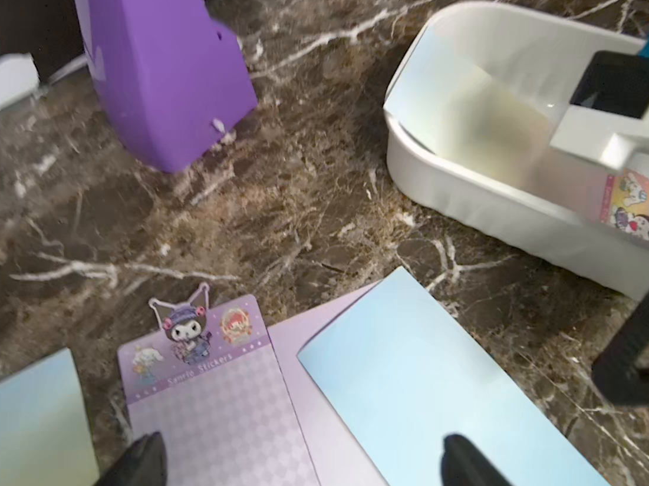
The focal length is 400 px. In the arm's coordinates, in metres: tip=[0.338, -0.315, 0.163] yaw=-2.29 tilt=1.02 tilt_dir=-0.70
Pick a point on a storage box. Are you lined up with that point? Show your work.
Storage box: at (429, 171)
Spot straight below the gripper: (305, 472)
Offset right in the image ≈ 0.089 m
Offset up in the image ≈ 0.163 m
Image right, in the arm's axes = (cos(yaw), sin(yaw)) = (cos(-2.29), sin(-2.29)) = (-0.659, -0.752)
Image up, in the arm's axes = (-sin(yaw), cos(yaw)) = (0.752, -0.659)
Move = offset right × image right + offset up × image up = 0.089 × (-0.659, -0.752) + 0.163 × (0.752, -0.659) = (0.064, -0.174) m
Goal = tip + move = (0.338, -0.315) + (0.064, -0.174) = (0.402, -0.489) m
Distance to move = √(0.064² + (-0.174)²) = 0.185 m
Lined up (within 0.02 m)? 0.185 ≥ 0.02, so no
